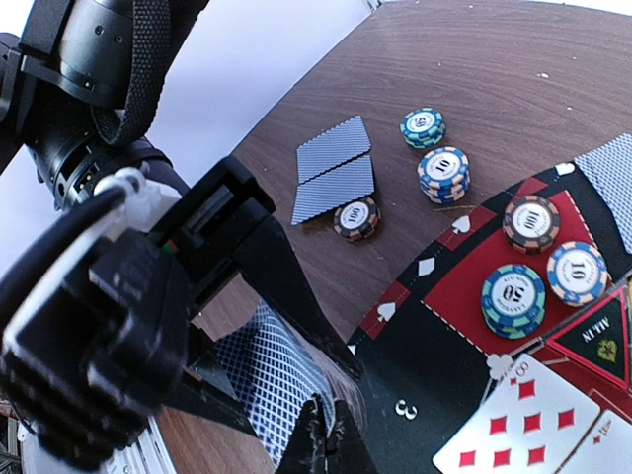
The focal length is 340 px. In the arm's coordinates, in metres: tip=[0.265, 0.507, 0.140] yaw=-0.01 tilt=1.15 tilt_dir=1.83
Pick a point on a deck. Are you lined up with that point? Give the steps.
Deck: pixel (272, 380)
Spot straight below the gripper: (426, 427)
Error right in the picture ≈ -0.032 m
Error up in the picture ≈ 0.017 m
Picture right, in the arm's axes = (cos(yaw), sin(yaw)) = (cos(-0.01), sin(-0.01)) = (1.000, -0.010)
Picture up, in the arm's axes = (-sin(yaw), cos(yaw)) = (0.010, 1.000)
Move = error right · picture right + error up · picture up = -0.032 · (1.000, -0.010) + 0.017 · (0.010, 1.000) = (-0.032, 0.017) m
Target = tip + move = (0.265, 0.507) + (-0.032, 0.017) = (0.233, 0.524) m
Length of the move = √((-0.032)² + 0.017²) = 0.036 m
Lined up (within 0.02 m)? 0.036 ≥ 0.02, so no
